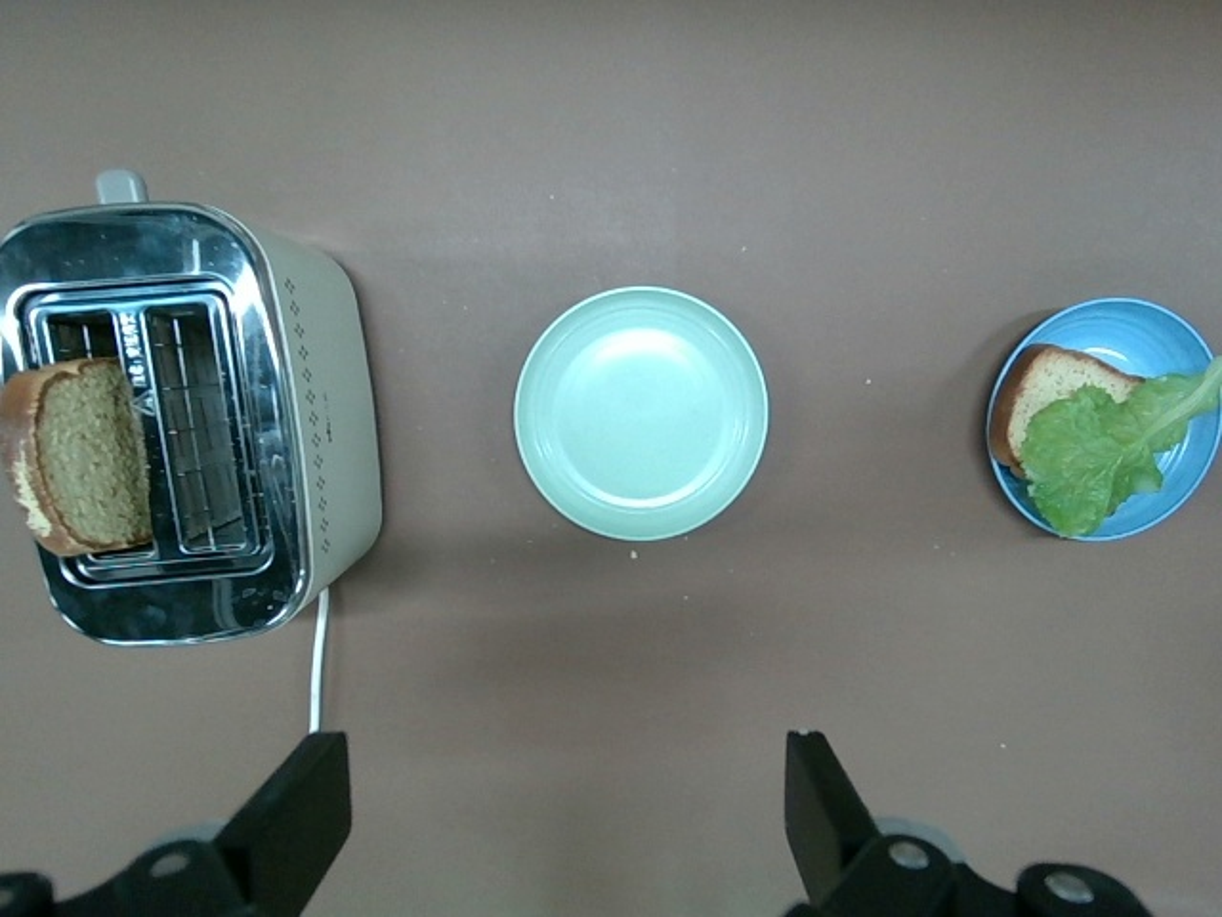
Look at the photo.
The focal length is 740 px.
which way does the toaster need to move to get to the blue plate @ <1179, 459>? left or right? right
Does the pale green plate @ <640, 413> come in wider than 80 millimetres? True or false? true
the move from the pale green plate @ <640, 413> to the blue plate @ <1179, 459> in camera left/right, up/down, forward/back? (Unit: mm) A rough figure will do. right 451 millimetres, down 36 millimetres, forward 18 millimetres
